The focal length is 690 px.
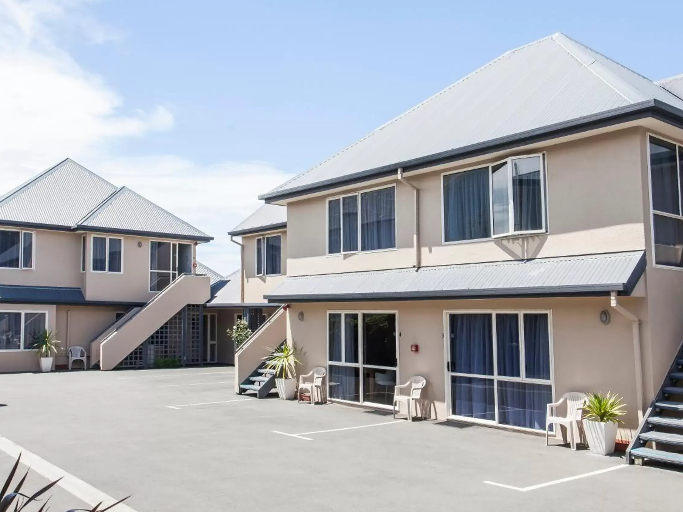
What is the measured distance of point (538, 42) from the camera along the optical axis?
16035 millimetres

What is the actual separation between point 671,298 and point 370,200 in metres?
7.21

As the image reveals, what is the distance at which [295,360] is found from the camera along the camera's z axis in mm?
18018

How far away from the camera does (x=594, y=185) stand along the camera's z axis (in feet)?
38.3

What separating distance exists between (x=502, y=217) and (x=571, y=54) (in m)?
4.22

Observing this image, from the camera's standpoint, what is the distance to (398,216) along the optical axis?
15.4 m

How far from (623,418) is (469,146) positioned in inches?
221

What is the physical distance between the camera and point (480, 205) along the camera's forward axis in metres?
13.6

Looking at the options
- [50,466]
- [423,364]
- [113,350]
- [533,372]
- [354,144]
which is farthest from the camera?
[113,350]

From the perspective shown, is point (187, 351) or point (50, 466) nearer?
point (50, 466)

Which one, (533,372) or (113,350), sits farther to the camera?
(113,350)

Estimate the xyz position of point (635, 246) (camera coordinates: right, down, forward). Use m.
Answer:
(4.78, -0.15, 11.05)

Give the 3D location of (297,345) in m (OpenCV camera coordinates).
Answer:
(-1.14, 2.35, 18.23)

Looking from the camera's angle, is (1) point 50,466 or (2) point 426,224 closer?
(1) point 50,466

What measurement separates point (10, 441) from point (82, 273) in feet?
55.7

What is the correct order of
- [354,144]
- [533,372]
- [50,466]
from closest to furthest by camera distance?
[50,466] < [533,372] < [354,144]

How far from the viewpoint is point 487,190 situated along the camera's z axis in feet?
44.1

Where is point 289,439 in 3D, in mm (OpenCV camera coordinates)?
(-913, 3258, 12443)

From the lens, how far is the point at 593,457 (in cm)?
1057

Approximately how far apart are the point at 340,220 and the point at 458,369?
16.8ft

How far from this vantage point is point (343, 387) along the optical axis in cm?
1688

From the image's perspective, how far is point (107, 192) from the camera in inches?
1238

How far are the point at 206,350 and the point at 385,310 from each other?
16876 mm
